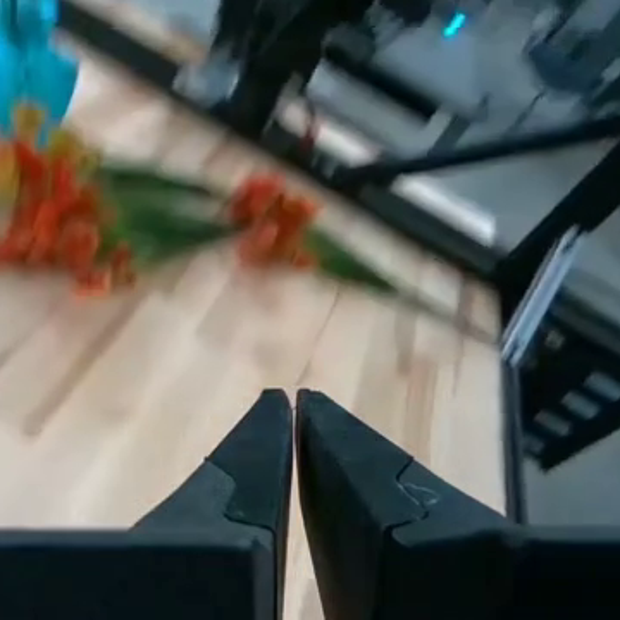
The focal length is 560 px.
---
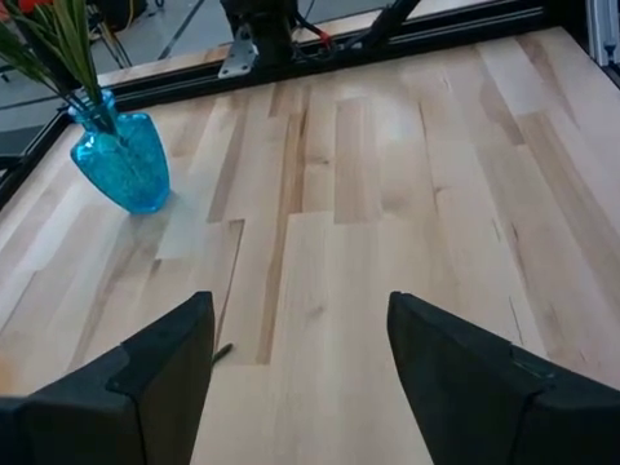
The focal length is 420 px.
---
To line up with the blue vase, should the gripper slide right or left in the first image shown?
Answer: left
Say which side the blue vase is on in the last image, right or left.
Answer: left
